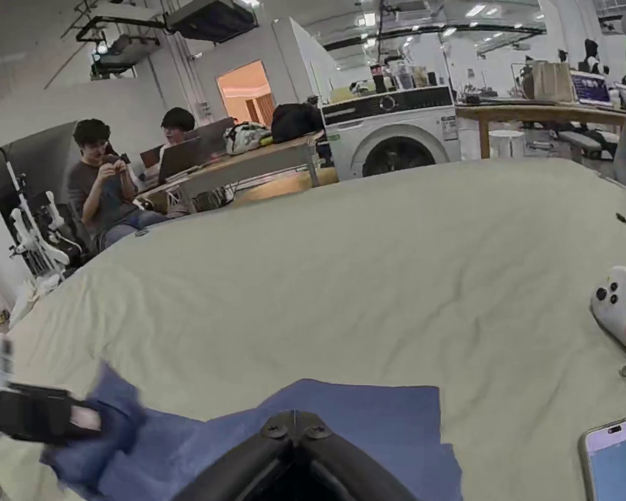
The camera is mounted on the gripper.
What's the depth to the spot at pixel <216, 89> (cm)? Depth: 558.8 cm.
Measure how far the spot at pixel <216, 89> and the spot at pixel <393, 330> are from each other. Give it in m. Straight line: 6.776 m.
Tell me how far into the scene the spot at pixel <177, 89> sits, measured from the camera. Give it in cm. Roughly 510.5 cm.
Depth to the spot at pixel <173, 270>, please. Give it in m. 0.648 m or so.
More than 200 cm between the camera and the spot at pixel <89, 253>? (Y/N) Y
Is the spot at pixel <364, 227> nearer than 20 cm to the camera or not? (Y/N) N
